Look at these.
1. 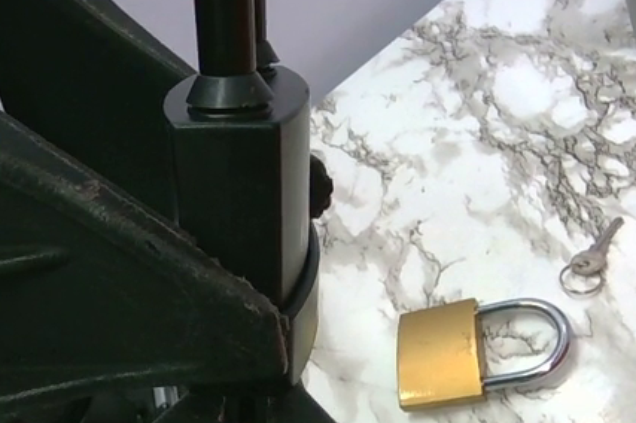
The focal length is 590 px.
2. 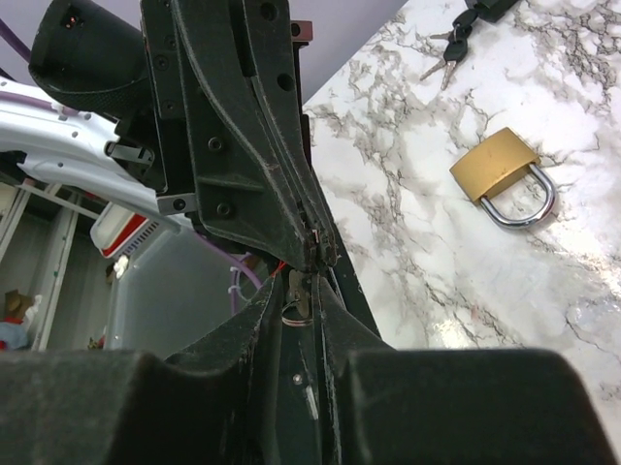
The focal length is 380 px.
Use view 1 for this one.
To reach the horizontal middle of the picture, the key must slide left.
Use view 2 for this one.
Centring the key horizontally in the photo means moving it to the left.
